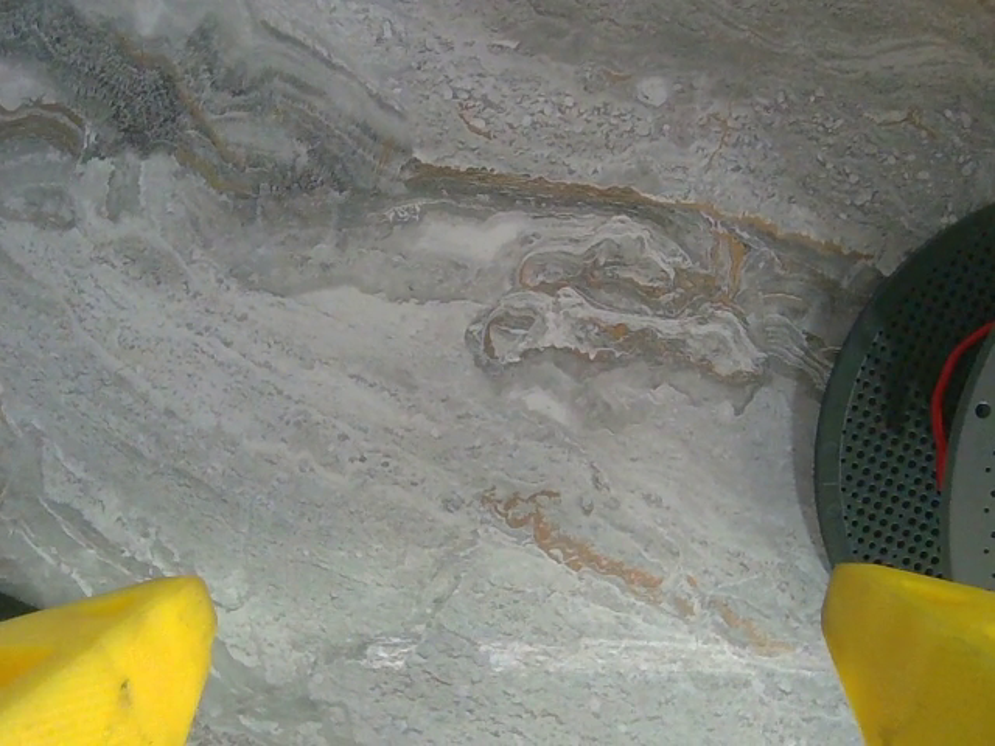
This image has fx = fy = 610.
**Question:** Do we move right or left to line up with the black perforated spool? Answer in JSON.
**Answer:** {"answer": "right"}

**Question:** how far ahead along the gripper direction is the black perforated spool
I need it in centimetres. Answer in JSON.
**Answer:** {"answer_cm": 10.7}

